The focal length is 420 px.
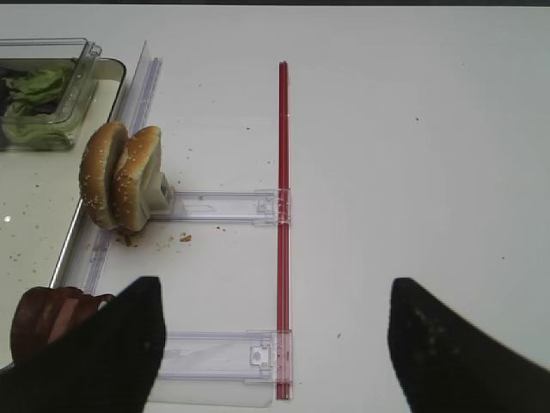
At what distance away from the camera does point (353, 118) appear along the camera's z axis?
0.484 metres

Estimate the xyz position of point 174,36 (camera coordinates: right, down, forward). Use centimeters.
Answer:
(-14.0, -21.4, 57.7)

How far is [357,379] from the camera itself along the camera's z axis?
315 mm

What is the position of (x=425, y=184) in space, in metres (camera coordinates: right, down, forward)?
(0.150, -0.009, 0.426)

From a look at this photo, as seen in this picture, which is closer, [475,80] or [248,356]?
[248,356]

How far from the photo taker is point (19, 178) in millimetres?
429

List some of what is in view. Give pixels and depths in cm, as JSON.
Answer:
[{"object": "bun halves", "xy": [119, 176], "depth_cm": 33.0}, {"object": "meat patties", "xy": [48, 316], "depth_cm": 27.7}]

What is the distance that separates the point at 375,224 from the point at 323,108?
0.165m

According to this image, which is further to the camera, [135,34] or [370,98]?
[135,34]

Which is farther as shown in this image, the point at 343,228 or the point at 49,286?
the point at 343,228

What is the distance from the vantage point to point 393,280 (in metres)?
0.362

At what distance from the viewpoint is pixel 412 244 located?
38.4cm

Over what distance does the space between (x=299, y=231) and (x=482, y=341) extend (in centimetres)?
30.9

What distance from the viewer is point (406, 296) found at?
10.4 centimetres

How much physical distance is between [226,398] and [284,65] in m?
0.393

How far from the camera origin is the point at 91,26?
1.935ft

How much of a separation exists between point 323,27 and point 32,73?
37.5cm

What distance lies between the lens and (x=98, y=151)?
0.324 meters
